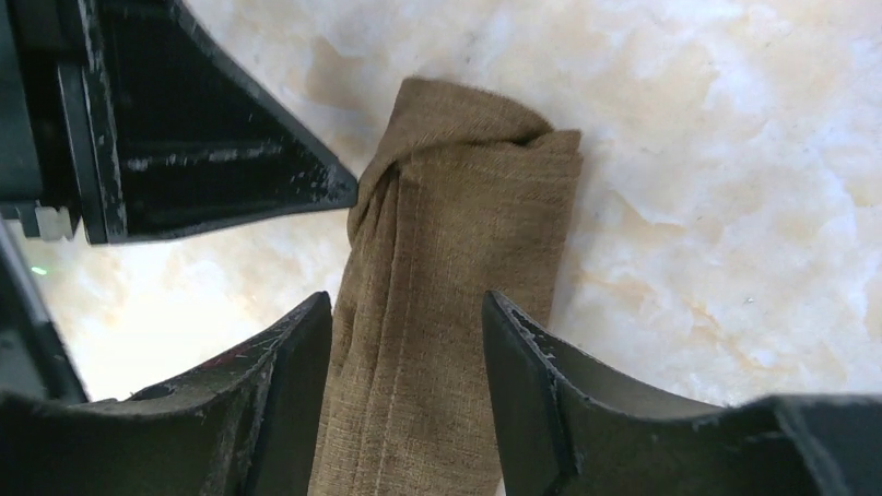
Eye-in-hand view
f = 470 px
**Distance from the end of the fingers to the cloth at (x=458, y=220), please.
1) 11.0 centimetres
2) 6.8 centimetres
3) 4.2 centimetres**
3

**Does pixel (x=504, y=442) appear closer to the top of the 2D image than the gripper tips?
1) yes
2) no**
2

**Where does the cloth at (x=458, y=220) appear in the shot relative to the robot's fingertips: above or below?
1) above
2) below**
1

